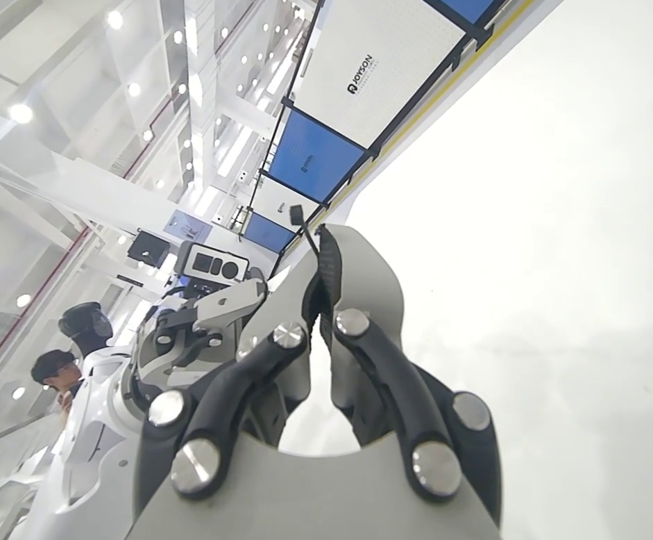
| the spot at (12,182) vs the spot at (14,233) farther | spot at (14,233) |
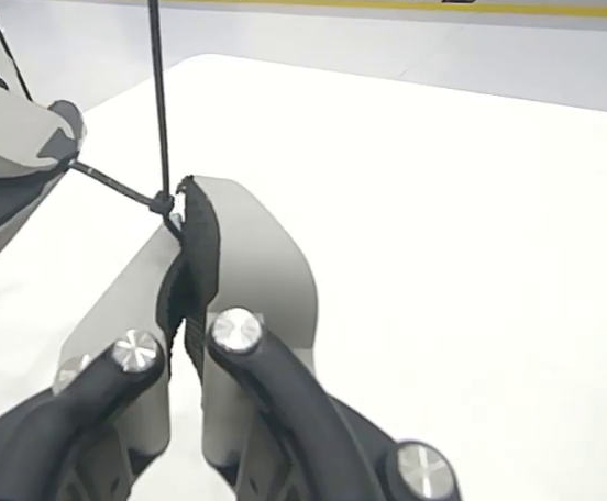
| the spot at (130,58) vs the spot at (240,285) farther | spot at (130,58) |
